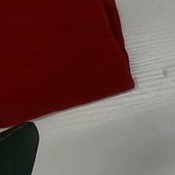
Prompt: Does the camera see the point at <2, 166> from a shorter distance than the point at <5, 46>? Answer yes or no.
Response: Yes.

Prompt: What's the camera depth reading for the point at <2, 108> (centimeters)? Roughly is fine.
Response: Approximately 31 centimetres.

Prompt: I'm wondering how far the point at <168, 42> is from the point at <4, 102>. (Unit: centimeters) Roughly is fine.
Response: Approximately 16 centimetres.

